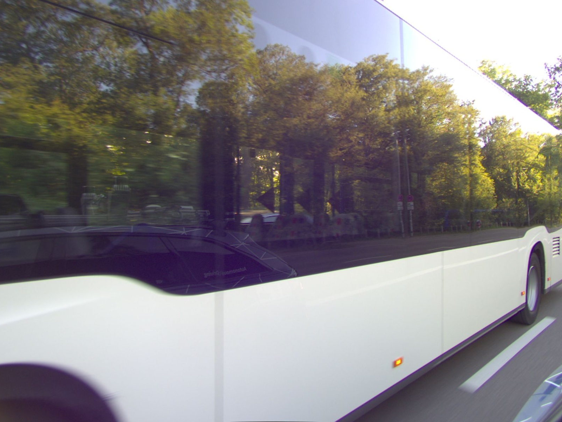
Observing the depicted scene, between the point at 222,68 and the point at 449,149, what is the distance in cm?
668

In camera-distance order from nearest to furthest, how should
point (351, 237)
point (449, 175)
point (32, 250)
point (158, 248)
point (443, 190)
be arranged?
1. point (32, 250)
2. point (351, 237)
3. point (158, 248)
4. point (443, 190)
5. point (449, 175)

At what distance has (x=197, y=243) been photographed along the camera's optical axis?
404cm

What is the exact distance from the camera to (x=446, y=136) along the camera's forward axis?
618 centimetres

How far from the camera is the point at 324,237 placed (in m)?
4.62

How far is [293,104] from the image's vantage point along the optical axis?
5.46ft

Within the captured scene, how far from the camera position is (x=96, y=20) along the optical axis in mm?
1072

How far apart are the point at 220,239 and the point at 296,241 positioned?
87cm

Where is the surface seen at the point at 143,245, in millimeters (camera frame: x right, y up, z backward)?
(-1422, -339, -3578)

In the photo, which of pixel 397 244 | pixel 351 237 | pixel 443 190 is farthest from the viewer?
pixel 443 190

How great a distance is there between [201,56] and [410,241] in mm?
5277

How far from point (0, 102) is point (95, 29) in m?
2.44

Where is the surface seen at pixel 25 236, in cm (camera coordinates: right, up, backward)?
(-170, -16, -230)

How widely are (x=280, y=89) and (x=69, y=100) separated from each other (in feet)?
7.64

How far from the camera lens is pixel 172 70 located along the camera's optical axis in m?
1.23

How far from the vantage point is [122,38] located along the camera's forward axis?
44.9 inches

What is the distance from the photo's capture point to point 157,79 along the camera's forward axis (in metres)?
1.24

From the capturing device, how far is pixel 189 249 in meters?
3.95

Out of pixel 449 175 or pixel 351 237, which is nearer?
pixel 351 237

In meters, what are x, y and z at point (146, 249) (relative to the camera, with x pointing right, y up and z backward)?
(-1.40, -0.39, -3.62)

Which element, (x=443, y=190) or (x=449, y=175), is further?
(x=449, y=175)

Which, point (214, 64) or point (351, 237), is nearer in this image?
point (214, 64)

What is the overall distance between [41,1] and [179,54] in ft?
1.38
